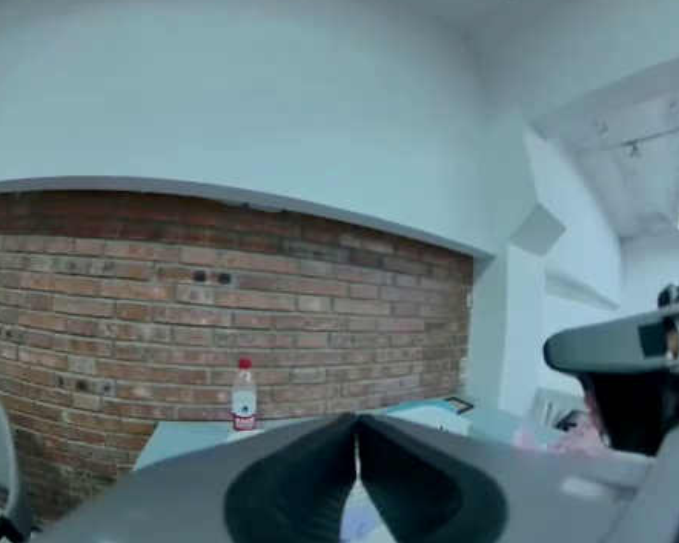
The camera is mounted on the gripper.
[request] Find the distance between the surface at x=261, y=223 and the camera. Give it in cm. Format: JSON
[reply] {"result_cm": 71.1}
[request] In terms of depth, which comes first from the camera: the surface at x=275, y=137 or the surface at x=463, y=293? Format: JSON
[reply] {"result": "surface at x=275, y=137"}
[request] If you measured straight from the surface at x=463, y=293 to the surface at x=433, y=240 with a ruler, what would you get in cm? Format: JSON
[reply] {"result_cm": 34.8}
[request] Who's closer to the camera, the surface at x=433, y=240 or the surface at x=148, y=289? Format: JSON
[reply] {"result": "surface at x=148, y=289"}
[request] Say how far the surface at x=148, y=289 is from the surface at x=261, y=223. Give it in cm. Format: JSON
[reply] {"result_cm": 39.0}
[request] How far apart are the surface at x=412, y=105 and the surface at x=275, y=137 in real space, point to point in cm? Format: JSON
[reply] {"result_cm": 61.0}
